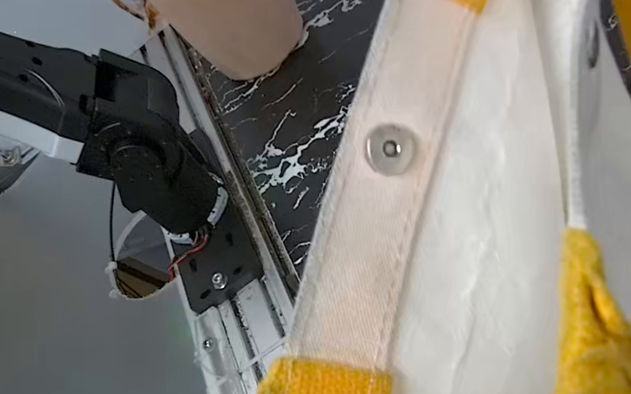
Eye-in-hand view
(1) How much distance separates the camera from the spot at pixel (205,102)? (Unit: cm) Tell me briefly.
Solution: Approximately 64.2 centimetres.
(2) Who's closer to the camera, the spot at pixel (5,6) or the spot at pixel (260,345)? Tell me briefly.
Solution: Closer: the spot at pixel (260,345)
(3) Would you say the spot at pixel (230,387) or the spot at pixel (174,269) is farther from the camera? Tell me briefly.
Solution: My answer is the spot at pixel (174,269).
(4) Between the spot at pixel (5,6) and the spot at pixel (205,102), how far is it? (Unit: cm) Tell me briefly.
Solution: 26.1 centimetres
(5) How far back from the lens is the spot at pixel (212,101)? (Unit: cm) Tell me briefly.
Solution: 63.9 centimetres from the camera.
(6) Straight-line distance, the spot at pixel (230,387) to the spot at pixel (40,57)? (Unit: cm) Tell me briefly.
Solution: Roughly 25.5 centimetres.
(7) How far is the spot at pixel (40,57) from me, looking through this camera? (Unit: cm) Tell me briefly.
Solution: Roughly 40.2 centimetres.
